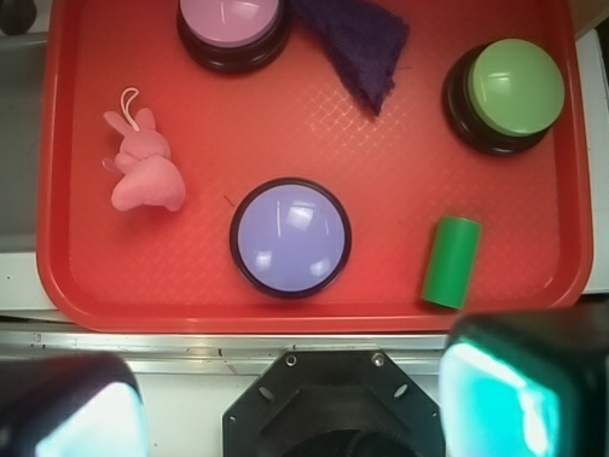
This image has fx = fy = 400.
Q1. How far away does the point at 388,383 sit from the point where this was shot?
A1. 28.6 cm

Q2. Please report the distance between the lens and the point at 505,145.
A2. 29.9 cm

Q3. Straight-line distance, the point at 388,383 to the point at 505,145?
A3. 19.8 cm

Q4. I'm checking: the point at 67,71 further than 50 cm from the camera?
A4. No

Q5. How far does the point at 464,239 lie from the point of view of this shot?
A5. 28.1 cm

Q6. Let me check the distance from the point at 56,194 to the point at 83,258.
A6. 5.4 cm

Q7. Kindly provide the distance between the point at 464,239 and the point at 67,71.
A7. 33.2 cm

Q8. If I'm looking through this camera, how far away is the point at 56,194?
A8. 29.8 cm

